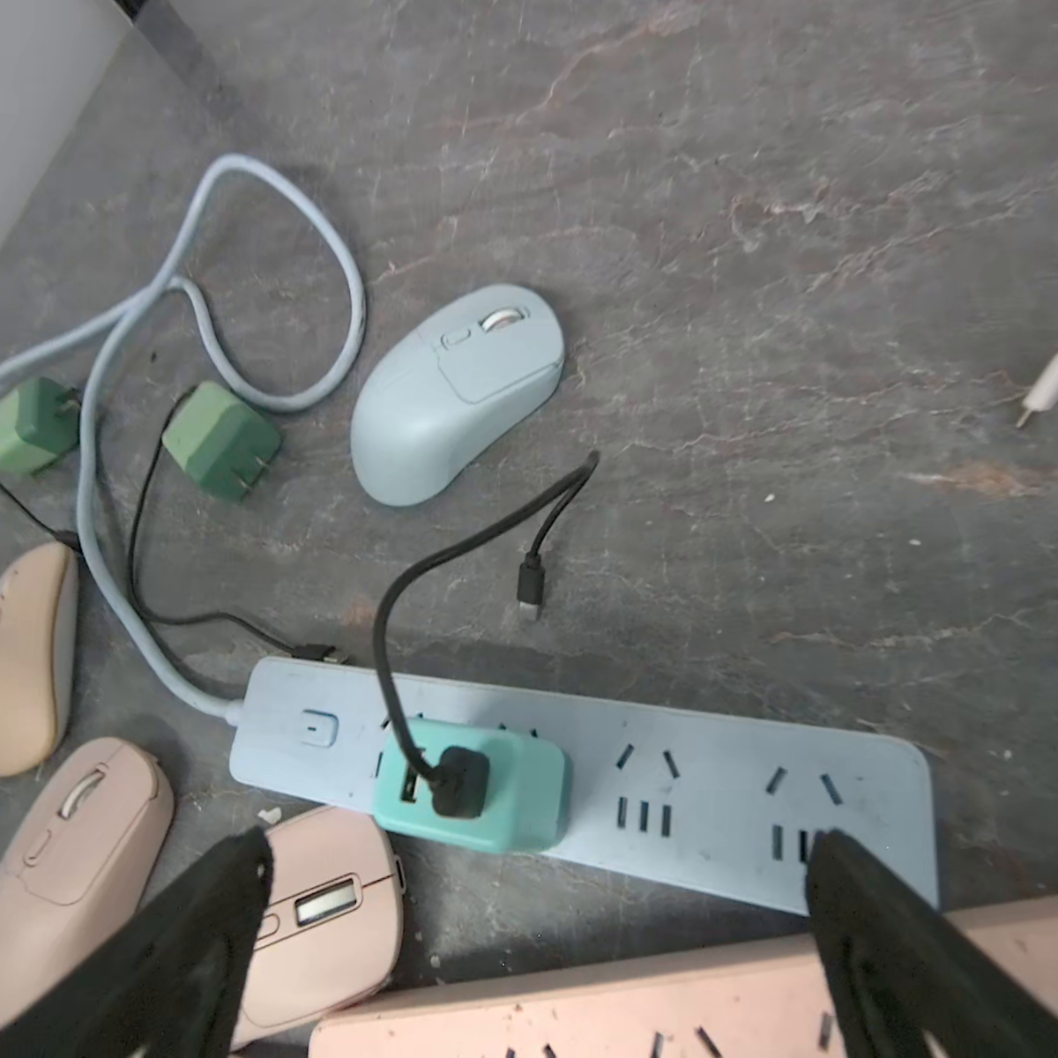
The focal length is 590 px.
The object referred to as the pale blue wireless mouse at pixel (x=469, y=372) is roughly 4.2 inches long.
